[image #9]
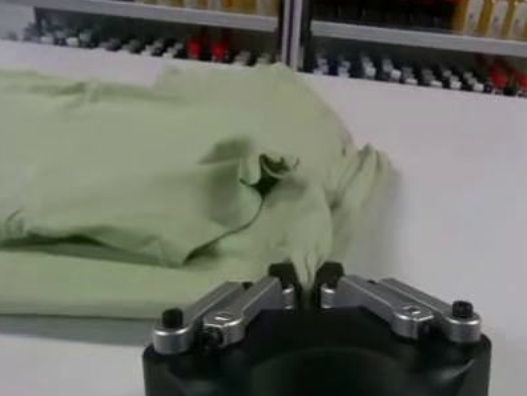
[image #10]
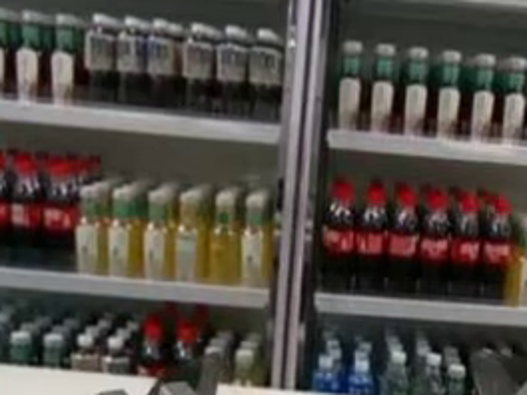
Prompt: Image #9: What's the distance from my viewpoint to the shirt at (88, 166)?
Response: 329 mm.

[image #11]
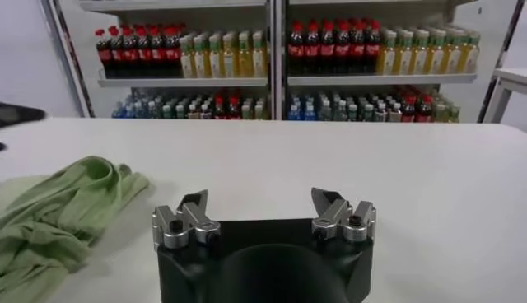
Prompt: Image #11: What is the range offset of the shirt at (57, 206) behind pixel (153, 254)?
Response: 47 mm.

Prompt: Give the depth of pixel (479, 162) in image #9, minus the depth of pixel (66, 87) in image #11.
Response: -1733 mm.

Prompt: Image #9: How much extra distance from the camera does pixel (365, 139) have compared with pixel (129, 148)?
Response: 59 mm.

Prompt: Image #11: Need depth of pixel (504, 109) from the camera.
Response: 1119 mm.

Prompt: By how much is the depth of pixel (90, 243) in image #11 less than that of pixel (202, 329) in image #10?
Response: 1291 mm.

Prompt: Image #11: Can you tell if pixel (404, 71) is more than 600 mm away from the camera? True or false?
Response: True.

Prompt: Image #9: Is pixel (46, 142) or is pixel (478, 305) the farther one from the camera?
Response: Pixel (46, 142).

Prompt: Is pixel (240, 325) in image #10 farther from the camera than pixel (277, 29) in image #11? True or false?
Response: True.

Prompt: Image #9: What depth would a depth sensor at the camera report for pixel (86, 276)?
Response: 259 mm.

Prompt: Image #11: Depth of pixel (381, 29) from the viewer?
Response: 1322 mm.

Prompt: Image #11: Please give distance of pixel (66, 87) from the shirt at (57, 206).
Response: 2311 mm.

